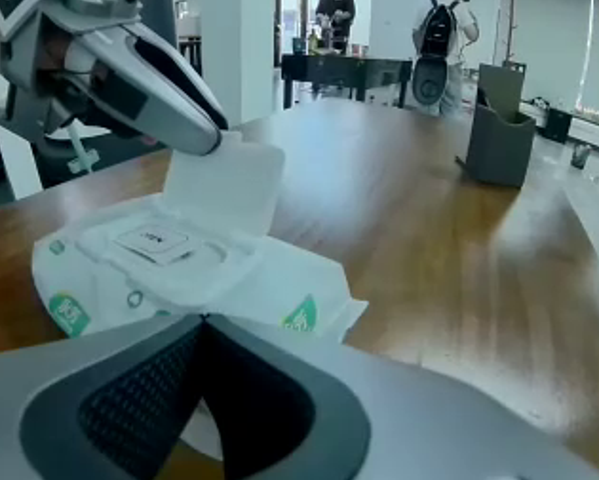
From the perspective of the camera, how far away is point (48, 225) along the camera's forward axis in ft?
0.70

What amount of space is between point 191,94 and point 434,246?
25.7cm

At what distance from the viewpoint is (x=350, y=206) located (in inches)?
12.88

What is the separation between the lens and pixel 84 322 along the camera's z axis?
115 millimetres

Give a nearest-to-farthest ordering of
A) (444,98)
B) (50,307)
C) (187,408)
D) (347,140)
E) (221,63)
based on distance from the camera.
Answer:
1. (187,408)
2. (50,307)
3. (347,140)
4. (221,63)
5. (444,98)

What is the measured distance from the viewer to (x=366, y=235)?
0.939 feet

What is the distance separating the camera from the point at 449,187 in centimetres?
39.8

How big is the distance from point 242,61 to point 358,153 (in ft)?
2.44

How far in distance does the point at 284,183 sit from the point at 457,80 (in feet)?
9.72

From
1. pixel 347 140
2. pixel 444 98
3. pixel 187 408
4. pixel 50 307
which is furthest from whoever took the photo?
pixel 444 98

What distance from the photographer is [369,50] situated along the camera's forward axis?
5.14 meters

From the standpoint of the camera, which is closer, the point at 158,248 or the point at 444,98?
the point at 158,248

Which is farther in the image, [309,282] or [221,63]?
[221,63]

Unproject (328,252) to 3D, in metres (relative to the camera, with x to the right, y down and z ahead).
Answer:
(0.024, 0.011, 0.257)

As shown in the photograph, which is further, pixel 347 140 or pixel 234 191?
pixel 347 140

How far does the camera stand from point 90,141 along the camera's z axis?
92.9 centimetres

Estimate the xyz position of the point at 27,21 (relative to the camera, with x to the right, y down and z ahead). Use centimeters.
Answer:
(-12.8, -10.5, 7.2)

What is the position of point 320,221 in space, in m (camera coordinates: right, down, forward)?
(0.021, -0.018, 0.294)

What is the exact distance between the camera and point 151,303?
118mm

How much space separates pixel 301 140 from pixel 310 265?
0.39 m

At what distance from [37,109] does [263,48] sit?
1.10 m

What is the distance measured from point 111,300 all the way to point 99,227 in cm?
6.0

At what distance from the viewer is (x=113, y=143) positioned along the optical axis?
39.88 inches
